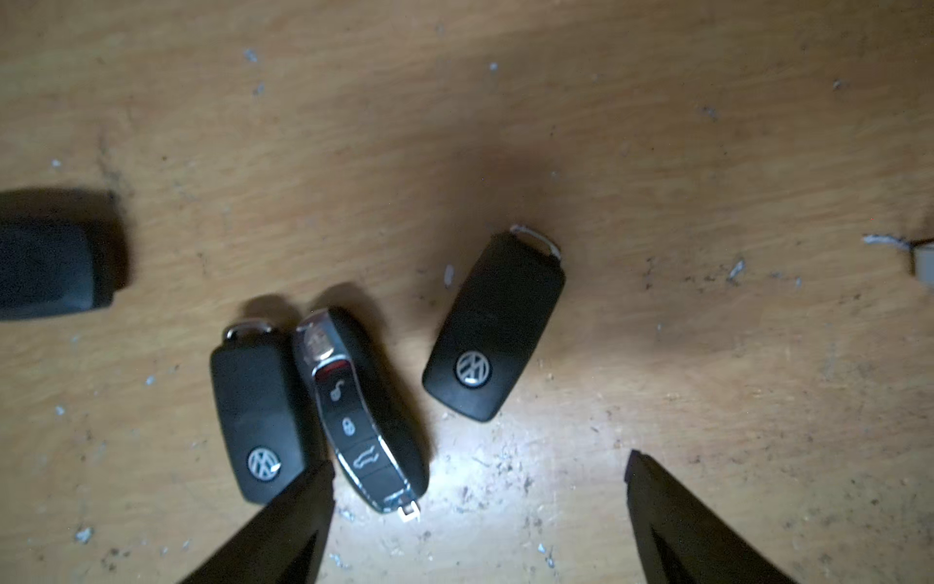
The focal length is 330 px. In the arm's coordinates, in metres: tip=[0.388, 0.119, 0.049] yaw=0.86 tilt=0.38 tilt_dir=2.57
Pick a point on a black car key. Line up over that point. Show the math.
Black car key: at (507, 299)
Where the gripper would land: (478, 429)
Offset right in the picture ≈ 0.010 m
Offset up in the picture ≈ 0.045 m
Picture right, in the arm's axes = (cos(yaw), sin(yaw)) = (cos(0.86), sin(0.86)) = (0.652, 0.758)
Picture up, in the arm's axes = (-sin(yaw), cos(yaw)) = (-0.758, 0.652)
Move = offset right × picture right + offset up × picture up = 0.010 × (0.652, 0.758) + 0.045 × (-0.758, 0.652) = (-0.028, 0.037) m
New position = tip + move = (0.388, 0.119) + (-0.028, 0.037) = (0.360, 0.156) m
Distance to move = √((-0.028)² + 0.037²) = 0.046 m
Lined up to begin with (within 0.02 m)? 0.046 ≥ 0.02, so no
